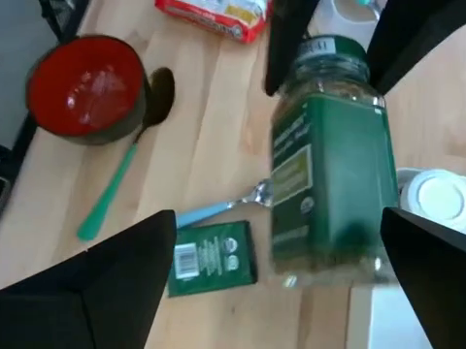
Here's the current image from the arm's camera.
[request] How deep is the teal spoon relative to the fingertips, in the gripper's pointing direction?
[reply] Approximately 20.4 cm.
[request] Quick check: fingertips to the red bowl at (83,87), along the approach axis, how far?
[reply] Approximately 24.4 cm.
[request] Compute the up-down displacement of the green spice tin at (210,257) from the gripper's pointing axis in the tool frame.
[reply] Down: 11.5 cm.
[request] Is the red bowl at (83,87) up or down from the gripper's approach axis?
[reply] Up.
